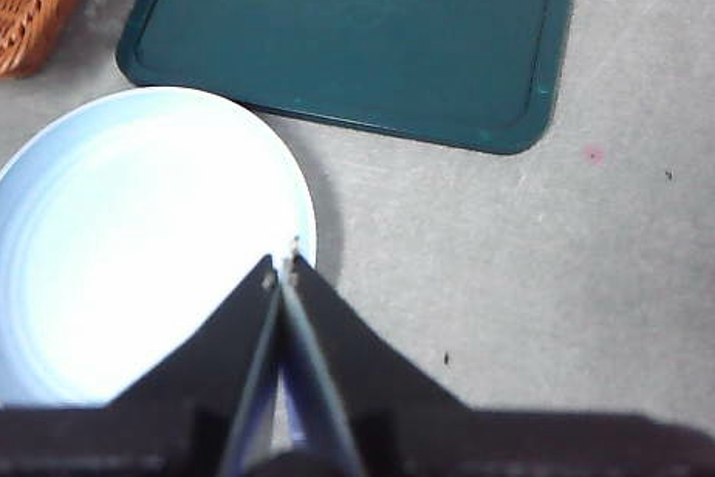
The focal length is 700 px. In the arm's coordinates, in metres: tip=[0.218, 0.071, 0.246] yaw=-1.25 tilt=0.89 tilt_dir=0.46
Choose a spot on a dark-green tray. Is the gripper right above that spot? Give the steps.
Dark-green tray: at (355, 17)
Going straight down, the gripper lands at: (353, 426)
Offset right in the picture ≈ 0.011 m
Offset up in the picture ≈ 0.231 m
Picture right, in the arm's axes = (cos(yaw), sin(yaw)) = (cos(-1.25), sin(-1.25)) = (0.315, -0.949)
Picture up, in the arm's axes = (-sin(yaw), cos(yaw)) = (0.949, 0.315)
Move = offset right × picture right + offset up × picture up = 0.011 × (0.315, -0.949) + 0.231 × (0.949, 0.315) = (0.223, 0.062) m
Target = tip + move = (0.218, 0.071) + (0.223, 0.062) = (0.441, 0.133) m
Length of the move = √(0.223² + 0.062²) = 0.231 m
Lined up (within 0.02 m)? 0.231 ≥ 0.02, so no
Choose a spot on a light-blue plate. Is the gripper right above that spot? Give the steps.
Light-blue plate: at (92, 281)
Going straight down, the gripper lands at: (353, 426)
Offset right in the picture ≈ -0.143 m
Offset up in the picture ≈ 0.076 m
Picture right, in the arm's axes = (cos(yaw), sin(yaw)) = (cos(-1.25), sin(-1.25)) = (0.315, -0.949)
Picture up, in the arm's axes = (-sin(yaw), cos(yaw)) = (0.949, 0.315)
Move = offset right × picture right + offset up × picture up = -0.143 × (0.315, -0.949) + 0.076 × (0.949, 0.315) = (0.027, 0.160) m
Target = tip + move = (0.218, 0.071) + (0.027, 0.160) = (0.245, 0.231) m
Length of the move = √(0.027² + 0.160²) = 0.162 m
Lined up (within 0.02 m)? 0.162 ≥ 0.02, so no
